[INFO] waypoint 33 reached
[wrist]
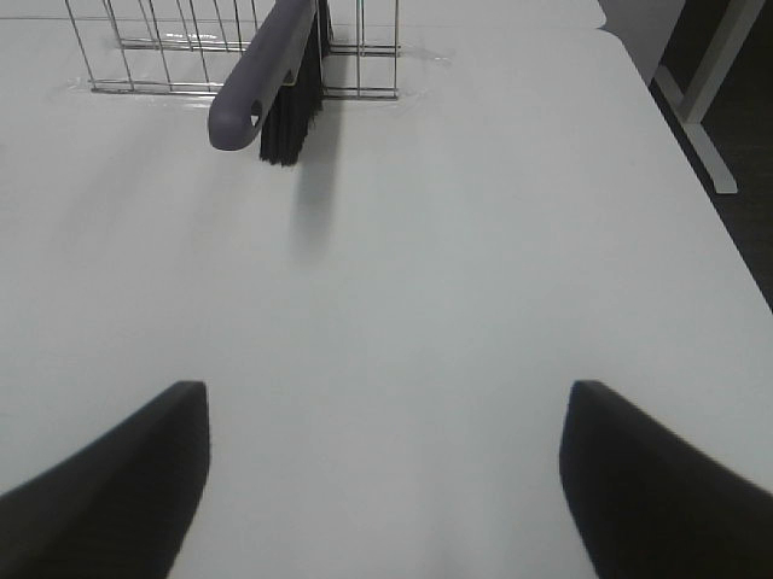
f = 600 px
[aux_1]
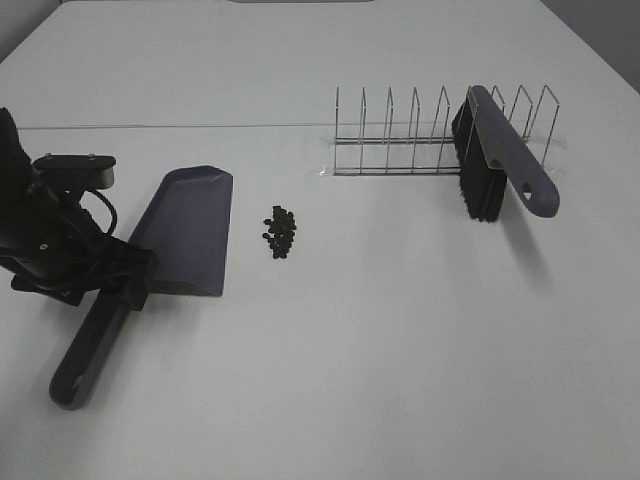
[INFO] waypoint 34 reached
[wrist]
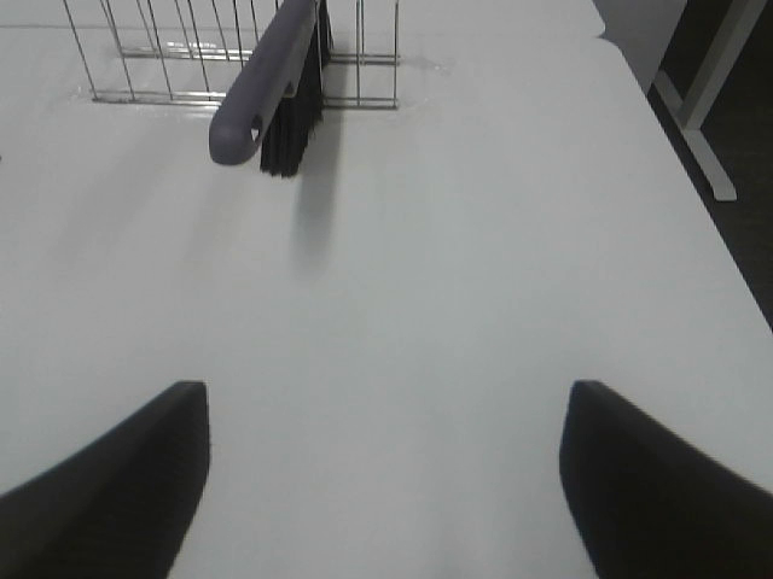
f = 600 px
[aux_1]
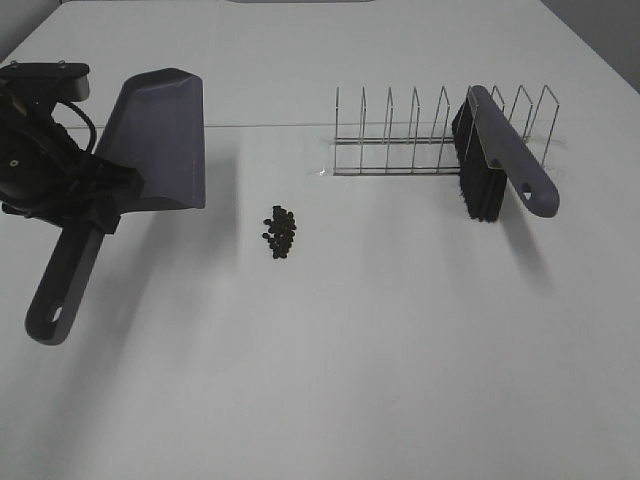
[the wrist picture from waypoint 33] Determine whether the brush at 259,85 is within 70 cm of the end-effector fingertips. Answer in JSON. {"value": true}
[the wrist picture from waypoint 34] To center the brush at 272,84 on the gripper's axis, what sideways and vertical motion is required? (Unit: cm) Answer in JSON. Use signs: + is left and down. {"left_cm": 7.0, "down_cm": -4.3}
